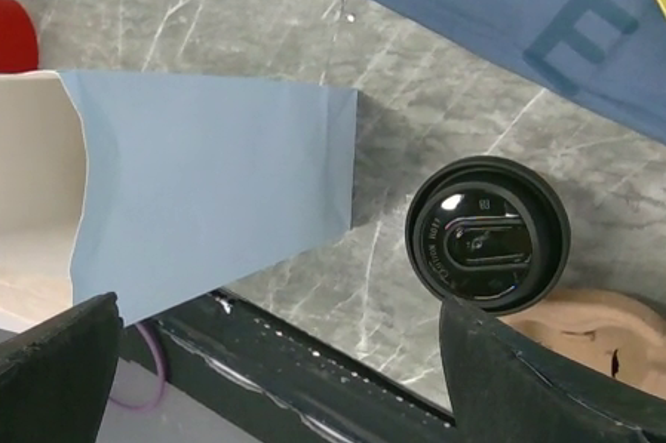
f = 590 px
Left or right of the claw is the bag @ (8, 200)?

left

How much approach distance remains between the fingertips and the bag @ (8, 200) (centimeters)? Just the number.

19.6

